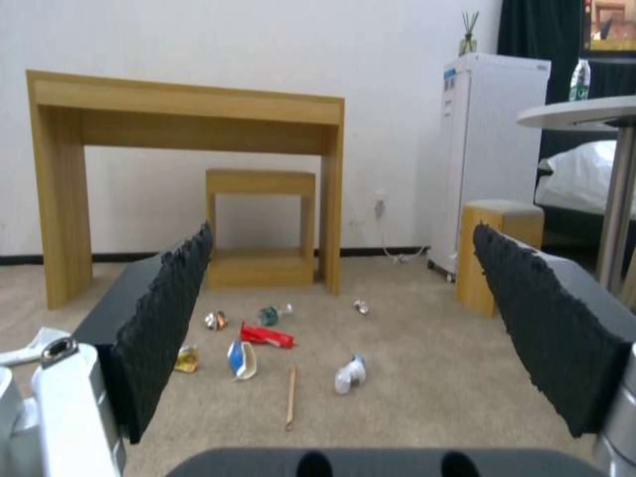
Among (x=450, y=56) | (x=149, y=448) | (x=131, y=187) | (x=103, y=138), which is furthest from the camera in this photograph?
(x=450, y=56)

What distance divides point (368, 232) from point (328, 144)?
0.774m

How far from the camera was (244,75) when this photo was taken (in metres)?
2.023

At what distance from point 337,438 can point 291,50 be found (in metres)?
1.825

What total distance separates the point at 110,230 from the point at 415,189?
2083 mm

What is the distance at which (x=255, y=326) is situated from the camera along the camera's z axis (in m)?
1.227

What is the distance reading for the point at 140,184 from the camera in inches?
77.21

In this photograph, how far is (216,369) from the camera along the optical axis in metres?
1.061

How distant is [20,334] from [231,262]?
34.78 inches

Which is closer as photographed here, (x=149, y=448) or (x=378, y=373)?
(x=149, y=448)

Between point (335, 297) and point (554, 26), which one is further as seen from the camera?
point (554, 26)

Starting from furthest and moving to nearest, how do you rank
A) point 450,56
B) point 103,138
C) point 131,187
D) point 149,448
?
point 450,56 → point 131,187 → point 103,138 → point 149,448

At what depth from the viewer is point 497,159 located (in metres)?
1.835

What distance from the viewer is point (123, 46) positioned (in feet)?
6.090

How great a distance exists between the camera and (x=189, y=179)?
6.635ft

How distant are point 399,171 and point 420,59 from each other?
2.019ft

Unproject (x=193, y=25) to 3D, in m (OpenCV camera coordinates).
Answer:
(-0.766, -0.983, 1.921)

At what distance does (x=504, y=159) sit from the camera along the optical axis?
184.4 centimetres

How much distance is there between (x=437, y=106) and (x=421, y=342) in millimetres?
1557

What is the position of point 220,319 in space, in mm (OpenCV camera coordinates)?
(-405, 249, 1306)

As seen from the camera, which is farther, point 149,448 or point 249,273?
point 249,273

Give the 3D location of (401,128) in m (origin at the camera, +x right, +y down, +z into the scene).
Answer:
(0.603, -0.606, 2.296)

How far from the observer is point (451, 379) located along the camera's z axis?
3.528 feet
